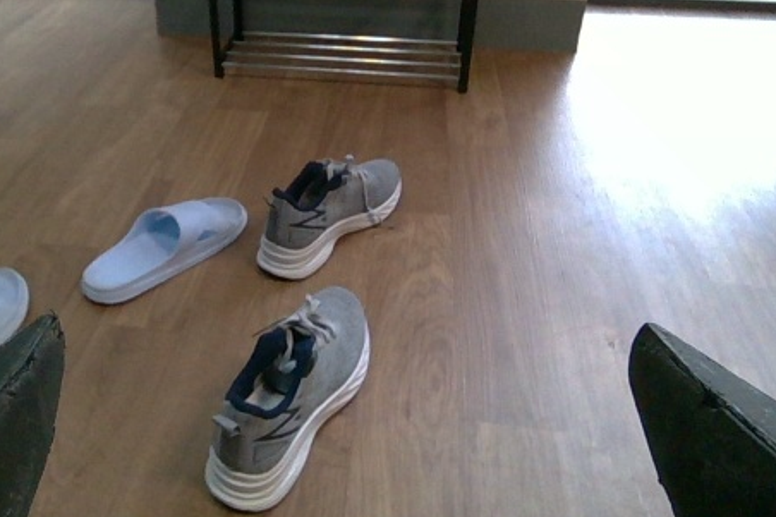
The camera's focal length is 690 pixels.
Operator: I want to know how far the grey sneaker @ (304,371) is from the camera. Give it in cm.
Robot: It's about 62 centimetres away.
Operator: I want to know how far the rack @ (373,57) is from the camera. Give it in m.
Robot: That's 1.50 metres.
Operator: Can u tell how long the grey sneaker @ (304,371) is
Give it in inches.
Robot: Maybe 10 inches.
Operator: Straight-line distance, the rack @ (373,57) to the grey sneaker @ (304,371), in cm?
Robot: ~100 centimetres
